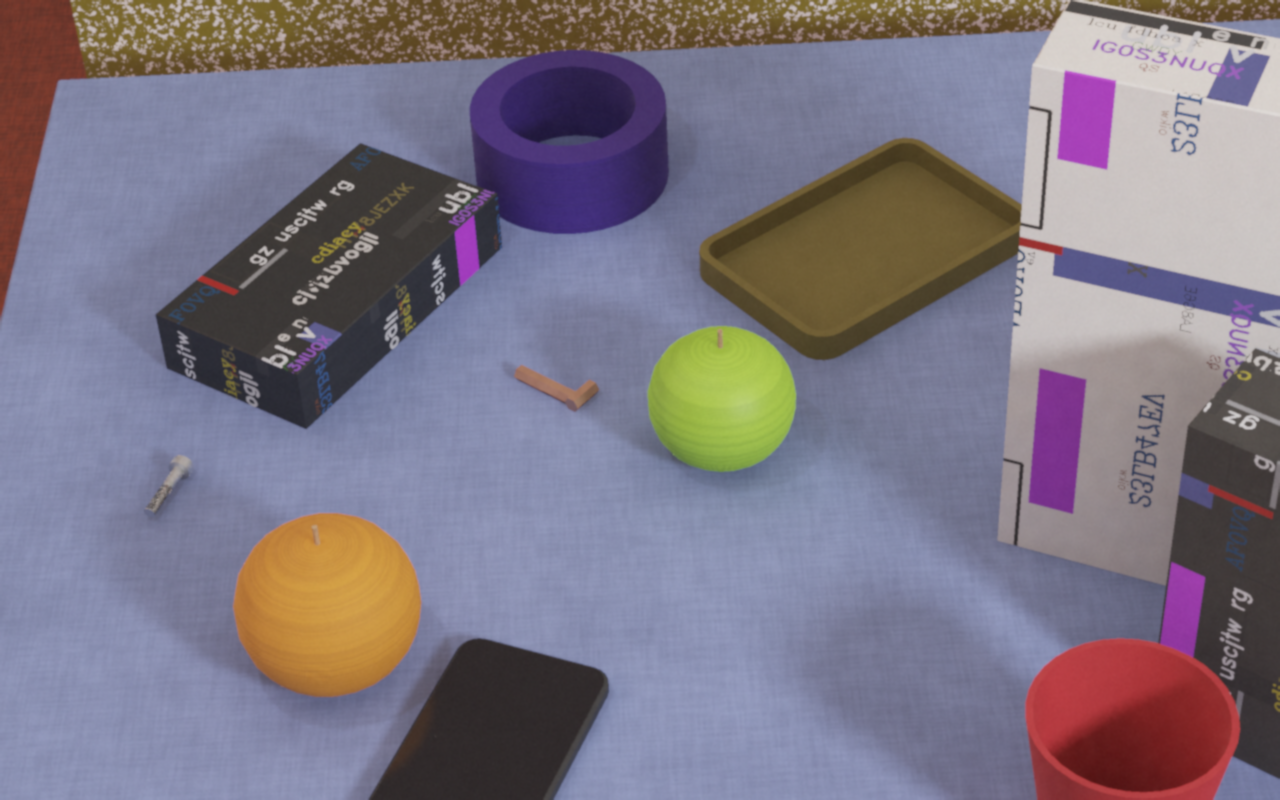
lens-to-hex key @ column 557, row 388 distance (meters) ... 1.3
pixel column 1025, row 551 z distance from camera (meters) ... 1.2
measured depth of the tray @ column 862, row 247 (meters) ... 1.4
lens-to-pixel column 472, row 546 distance (meters) ... 1.3
depth of the box @ column 330, row 284 (meters) ... 1.3
range to pixel column 1198, row 185 (meters) ... 1.1
pixel column 1202, row 730 depth from viewpoint (meters) ... 1.1
